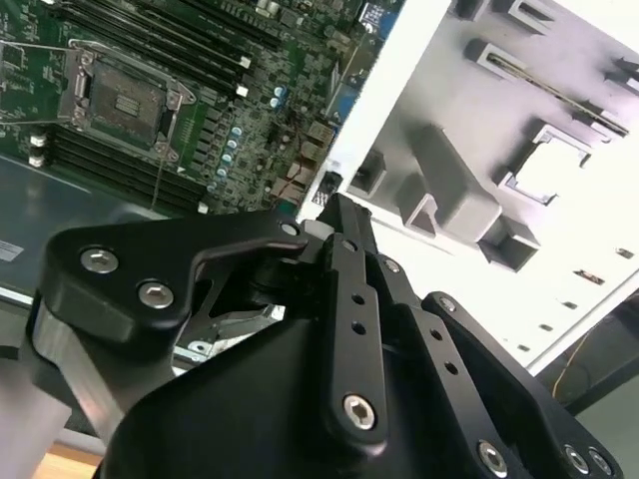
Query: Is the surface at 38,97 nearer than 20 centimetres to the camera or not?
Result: No.
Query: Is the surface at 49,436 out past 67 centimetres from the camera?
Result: No.
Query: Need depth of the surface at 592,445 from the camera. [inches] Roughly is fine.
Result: The range from the camera to the surface at 592,445 is 3 inches.
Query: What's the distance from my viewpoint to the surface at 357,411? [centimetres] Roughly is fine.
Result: In camera coordinates, the surface at 357,411 has a depth of 6 centimetres.
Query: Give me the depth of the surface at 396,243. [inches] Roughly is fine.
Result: The distance from the camera to the surface at 396,243 is 16 inches.
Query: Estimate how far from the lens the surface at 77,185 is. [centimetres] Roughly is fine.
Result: Measured from the camera, the surface at 77,185 is 37 centimetres away.
